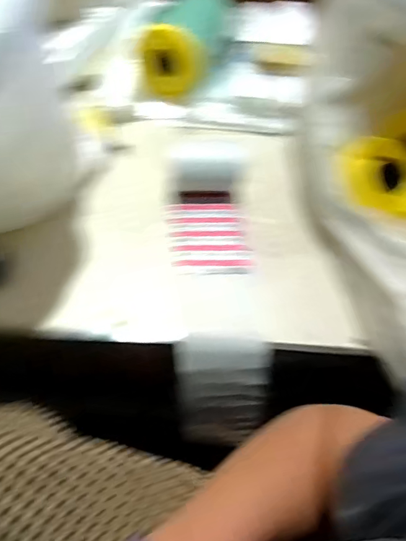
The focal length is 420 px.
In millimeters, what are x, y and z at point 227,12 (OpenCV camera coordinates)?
(50, -533, 813)

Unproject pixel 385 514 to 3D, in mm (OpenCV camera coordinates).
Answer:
(92, 123, 234)

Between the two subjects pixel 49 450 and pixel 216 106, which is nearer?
pixel 49 450

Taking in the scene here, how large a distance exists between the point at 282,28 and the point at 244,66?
130 millimetres

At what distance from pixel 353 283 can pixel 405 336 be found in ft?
0.294

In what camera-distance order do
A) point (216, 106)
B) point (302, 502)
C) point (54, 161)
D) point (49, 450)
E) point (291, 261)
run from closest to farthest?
1. point (302, 502)
2. point (49, 450)
3. point (54, 161)
4. point (291, 261)
5. point (216, 106)

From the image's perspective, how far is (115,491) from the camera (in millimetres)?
414

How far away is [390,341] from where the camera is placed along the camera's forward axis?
0.540 meters

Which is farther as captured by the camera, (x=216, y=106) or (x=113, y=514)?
(x=216, y=106)

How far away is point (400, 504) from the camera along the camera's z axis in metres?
0.232

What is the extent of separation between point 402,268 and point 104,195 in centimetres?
43.7

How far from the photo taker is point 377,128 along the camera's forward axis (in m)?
0.685

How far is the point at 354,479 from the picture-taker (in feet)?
0.924

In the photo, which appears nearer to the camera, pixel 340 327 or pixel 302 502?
pixel 302 502

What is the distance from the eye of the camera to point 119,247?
612mm

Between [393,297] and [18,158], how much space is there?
0.494m

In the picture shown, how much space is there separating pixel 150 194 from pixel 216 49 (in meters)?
0.380

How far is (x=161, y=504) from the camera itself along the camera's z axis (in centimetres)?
42.2

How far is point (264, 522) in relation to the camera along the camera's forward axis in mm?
332

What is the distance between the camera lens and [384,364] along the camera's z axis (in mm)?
546

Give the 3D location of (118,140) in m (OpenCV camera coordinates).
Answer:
(-0.149, -0.229, 0.703)

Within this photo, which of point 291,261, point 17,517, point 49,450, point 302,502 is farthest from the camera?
point 291,261

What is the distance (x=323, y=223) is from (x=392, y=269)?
113 mm
